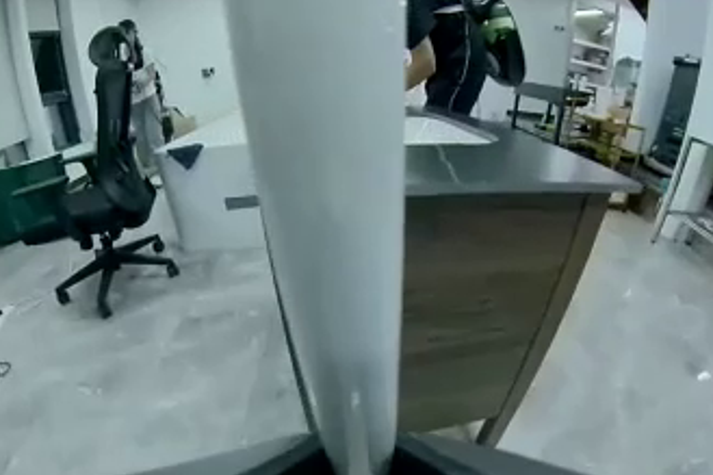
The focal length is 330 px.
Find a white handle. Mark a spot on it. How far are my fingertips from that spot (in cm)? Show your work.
Where the fingertips would meet: at (349, 425), depth ≈ 10.7 cm
White handle: at (315, 96), depth ≈ 5.6 cm
Ahead = object depth − fingertip depth = 5.6 − 10.7 = -5.1 cm
Right of the fingertips ≈ -0.3 cm
Down from the fingertips ≈ -8.6 cm
Straight-line distance = √(ahead² + right² + down²) = √((-5.1)² + (-0.3)² + (-8.6)²) = 10.0 cm
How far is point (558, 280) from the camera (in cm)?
46.8
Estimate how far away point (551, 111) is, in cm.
321.3
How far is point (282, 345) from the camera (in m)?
1.134
